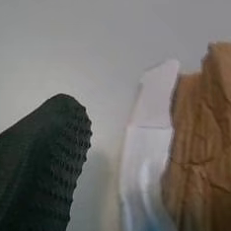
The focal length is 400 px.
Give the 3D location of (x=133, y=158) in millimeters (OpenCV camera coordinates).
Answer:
(5, 12, 117)

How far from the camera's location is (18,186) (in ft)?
0.230

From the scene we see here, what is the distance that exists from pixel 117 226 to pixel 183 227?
0.029 metres

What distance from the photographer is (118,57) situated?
160 mm

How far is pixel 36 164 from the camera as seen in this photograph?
0.075 meters

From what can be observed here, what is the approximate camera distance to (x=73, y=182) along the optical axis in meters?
0.092

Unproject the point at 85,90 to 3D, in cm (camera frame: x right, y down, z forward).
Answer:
(-1.1, -1.0, 15.6)

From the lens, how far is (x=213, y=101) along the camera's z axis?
4.65 inches

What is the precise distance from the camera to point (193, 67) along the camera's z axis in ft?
0.484

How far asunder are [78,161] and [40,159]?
0.021m

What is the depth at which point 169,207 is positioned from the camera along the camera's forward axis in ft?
0.344

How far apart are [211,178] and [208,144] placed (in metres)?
0.010

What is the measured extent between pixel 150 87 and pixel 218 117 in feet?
0.096

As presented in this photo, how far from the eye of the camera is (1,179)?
0.071 meters

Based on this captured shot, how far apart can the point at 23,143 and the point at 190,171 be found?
1.97 inches

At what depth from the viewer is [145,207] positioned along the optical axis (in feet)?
0.344

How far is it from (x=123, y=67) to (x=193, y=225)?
74 millimetres

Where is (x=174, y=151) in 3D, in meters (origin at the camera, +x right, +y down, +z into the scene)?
(0.017, 0.010, 0.115)
